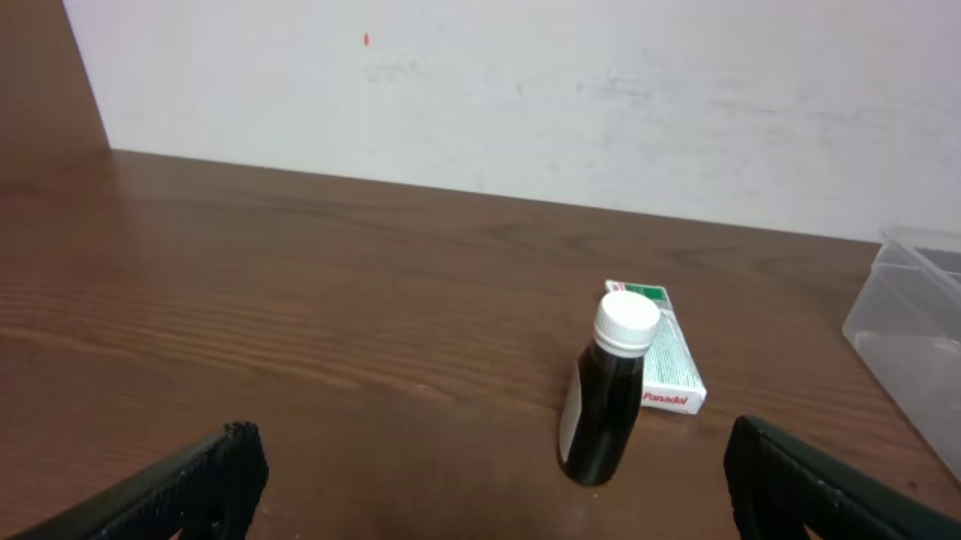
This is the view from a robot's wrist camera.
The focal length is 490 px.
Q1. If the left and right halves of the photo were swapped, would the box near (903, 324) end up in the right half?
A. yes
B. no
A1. B.

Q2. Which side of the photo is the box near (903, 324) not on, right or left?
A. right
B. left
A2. B.

